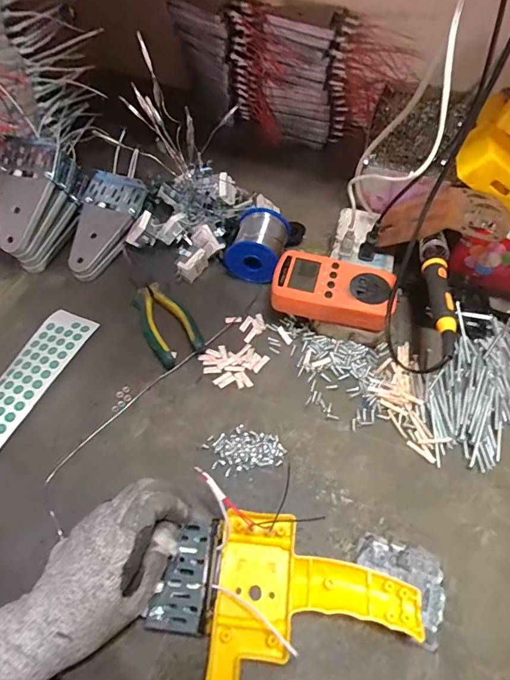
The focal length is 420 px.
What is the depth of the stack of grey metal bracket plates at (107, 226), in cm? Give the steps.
Endpoints: (122, 175), (83, 281)
True size ≈ 14.3 cm
Size in the image = √((122 − 83)² + (281 − 175)²) = 113 px
Distance = focal length × true size / size in the image = 420 × 14.3 / 113 = 53.2 cm
